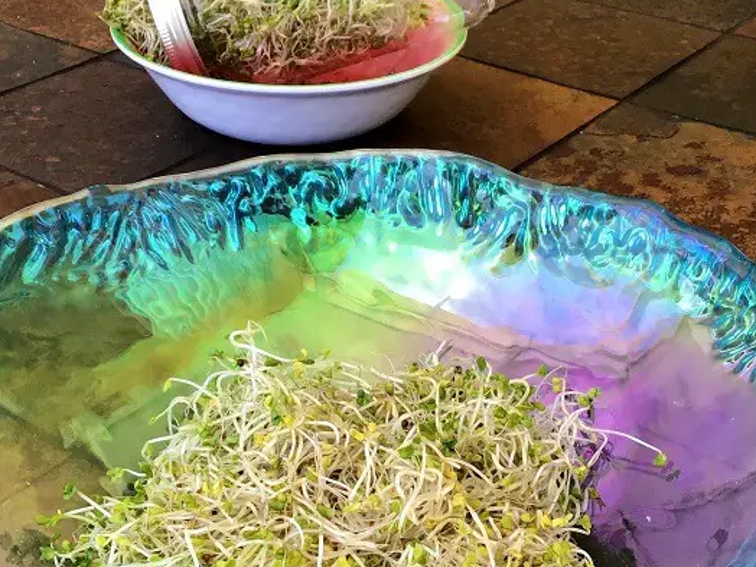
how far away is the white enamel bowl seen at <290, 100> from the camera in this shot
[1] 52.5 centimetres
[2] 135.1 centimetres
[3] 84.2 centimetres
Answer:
[3]
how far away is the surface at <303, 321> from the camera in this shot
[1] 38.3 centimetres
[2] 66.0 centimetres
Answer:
[2]
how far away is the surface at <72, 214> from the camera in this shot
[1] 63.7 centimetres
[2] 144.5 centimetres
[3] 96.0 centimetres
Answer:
[1]
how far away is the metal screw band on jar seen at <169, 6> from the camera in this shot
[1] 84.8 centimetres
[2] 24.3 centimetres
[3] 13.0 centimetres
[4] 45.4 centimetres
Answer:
[1]
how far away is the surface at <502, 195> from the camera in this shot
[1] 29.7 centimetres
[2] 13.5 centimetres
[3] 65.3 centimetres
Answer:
[3]
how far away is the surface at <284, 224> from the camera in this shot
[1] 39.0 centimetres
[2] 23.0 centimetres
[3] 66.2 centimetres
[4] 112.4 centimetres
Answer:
[3]
